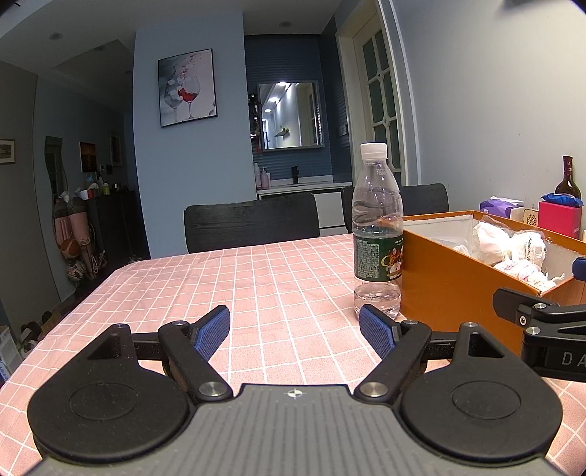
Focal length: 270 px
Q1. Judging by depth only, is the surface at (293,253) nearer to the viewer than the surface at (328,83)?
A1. yes

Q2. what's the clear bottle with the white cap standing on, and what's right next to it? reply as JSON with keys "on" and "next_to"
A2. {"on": "table", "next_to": "orange box"}

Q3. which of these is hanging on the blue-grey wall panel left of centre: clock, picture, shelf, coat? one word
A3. Picture

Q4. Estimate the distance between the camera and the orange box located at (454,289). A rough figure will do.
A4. 23 centimetres

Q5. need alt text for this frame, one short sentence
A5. A black gripper faces a pink checked table holding a clear plastic bottle and an open orange box.

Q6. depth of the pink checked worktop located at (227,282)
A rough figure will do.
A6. 52 centimetres

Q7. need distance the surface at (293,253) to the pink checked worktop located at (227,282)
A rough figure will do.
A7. 20 centimetres

